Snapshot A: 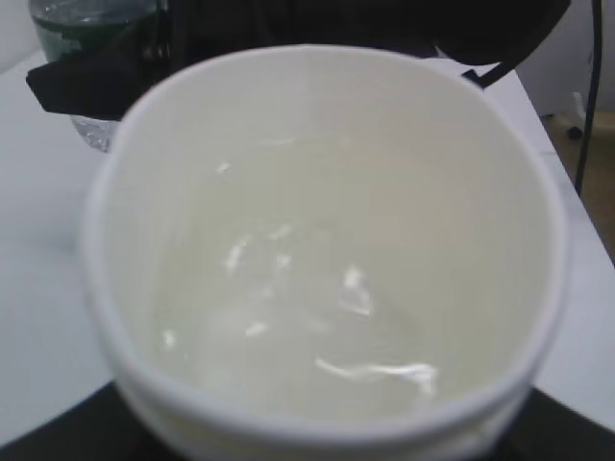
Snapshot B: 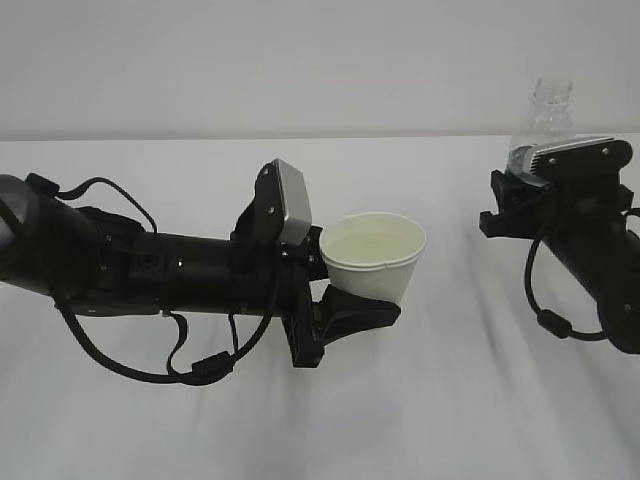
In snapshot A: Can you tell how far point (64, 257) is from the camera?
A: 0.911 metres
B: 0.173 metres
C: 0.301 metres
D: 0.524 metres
C
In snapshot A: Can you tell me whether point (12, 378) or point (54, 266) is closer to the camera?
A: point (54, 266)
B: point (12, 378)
B
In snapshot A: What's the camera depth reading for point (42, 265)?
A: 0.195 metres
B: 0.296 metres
B
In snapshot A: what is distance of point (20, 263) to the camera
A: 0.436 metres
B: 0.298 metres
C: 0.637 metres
B
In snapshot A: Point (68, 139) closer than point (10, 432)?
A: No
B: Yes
A
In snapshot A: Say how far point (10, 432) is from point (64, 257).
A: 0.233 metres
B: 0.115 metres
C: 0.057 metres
B
